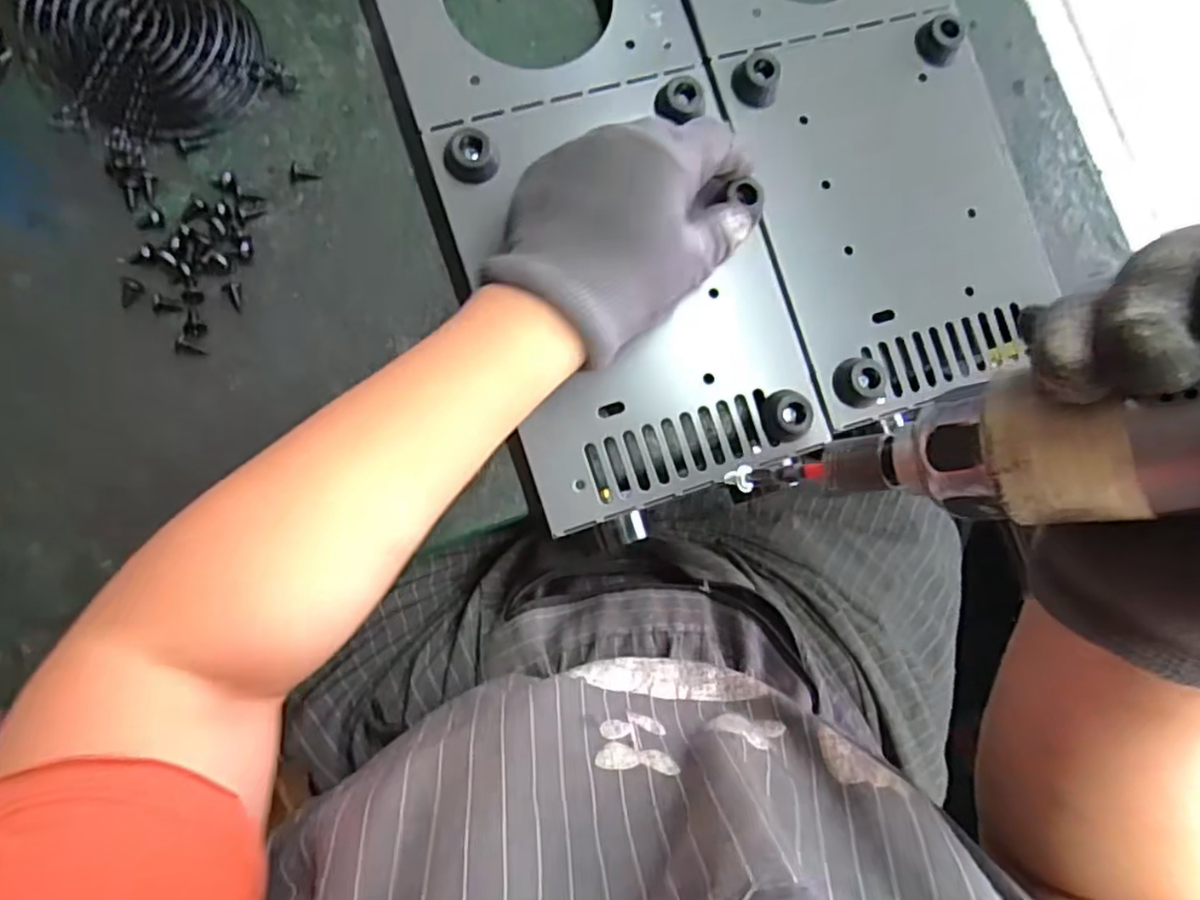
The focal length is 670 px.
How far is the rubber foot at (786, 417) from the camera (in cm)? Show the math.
Edges: (786, 389), (786, 443)
Real span: about 2.7 cm
Span in pixels = 443 - 389 = 54 px
Depth = focal length * real span / span in pixels = 670 * 2.7 / 54 = 33.5 cm
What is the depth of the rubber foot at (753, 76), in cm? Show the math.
Edges: (756, 51), (756, 108)
Real span: about 3.0 cm
Span in pixels = 108 - 51 = 57 px
Depth = focal length * real span / span in pixels = 670 * 3.0 / 57 = 35.3 cm
